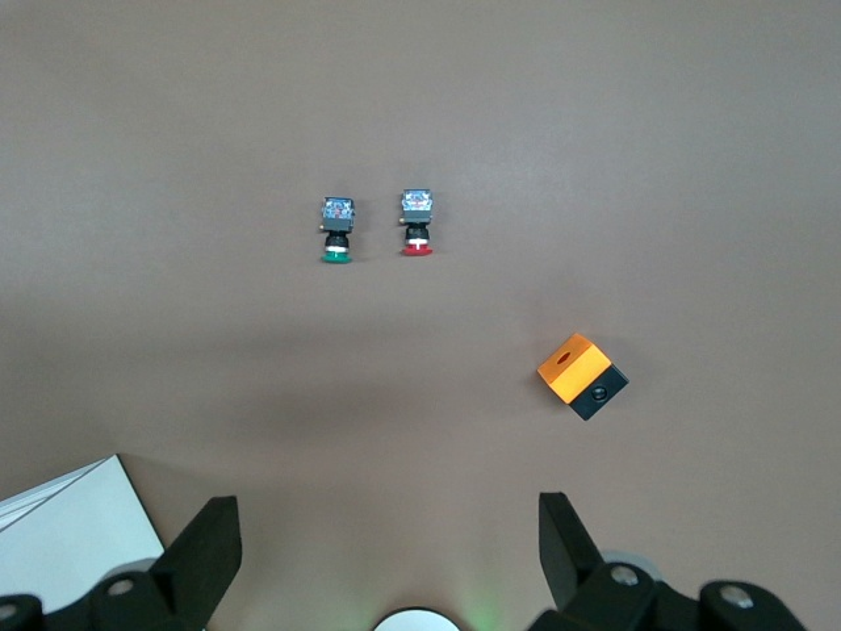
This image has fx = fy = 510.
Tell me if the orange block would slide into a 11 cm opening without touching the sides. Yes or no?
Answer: yes
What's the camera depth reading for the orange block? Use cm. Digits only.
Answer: 60.0
